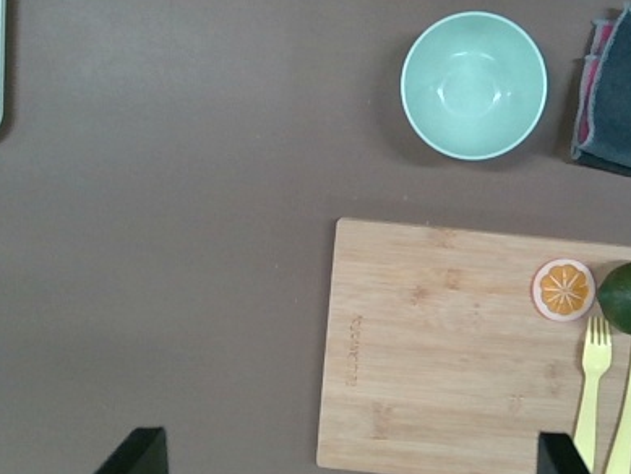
<question>What camera-frame translation would place the cutting board located at (448,374) exactly where the orange slice located at (563,284) is (left/right, up/down, forward/back)?</question>
<answer>103 millimetres right, then 85 millimetres up, then 15 millimetres back</answer>
<question>Check this for me: is the orange slice wider than 40 millimetres? Yes or no?</question>
<answer>yes</answer>
